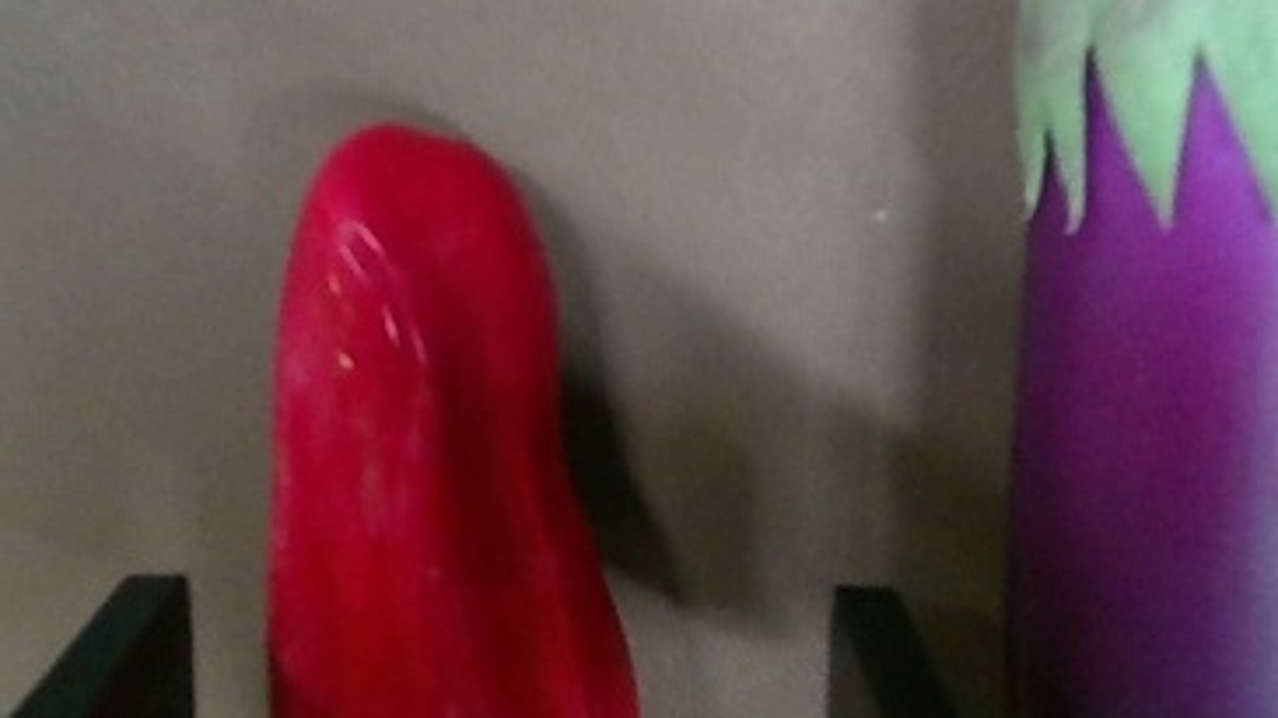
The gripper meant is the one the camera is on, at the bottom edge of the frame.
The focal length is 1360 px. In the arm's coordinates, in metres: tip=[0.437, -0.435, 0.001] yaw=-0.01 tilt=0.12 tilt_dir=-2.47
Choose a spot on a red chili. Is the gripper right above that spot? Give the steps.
Red chili: pixel (456, 702)
Going straight down, the gripper lands at: (510, 686)
Gap right in the picture: about 0.000 m
Gap up in the picture: about 0.016 m
Picture right, in the arm's axes = (cos(yaw), sin(yaw)) = (cos(-0.01), sin(-0.01)) = (1.000, -0.010)
Picture up, in the arm's axes = (-sin(yaw), cos(yaw)) = (0.010, 1.000)
Move = gap right * picture right + gap up * picture up = 0.000 * (1.000, -0.010) + 0.016 * (0.010, 1.000) = (0.000, 0.016) m
New position = tip + move = (0.437, -0.435) + (0.000, 0.016) = (0.437, -0.419) m
Distance to move = sqrt(0.000^2 + 0.016^2) = 0.016 m
Lined up (within 0.02 m)? 0.016 < 0.02, so yes
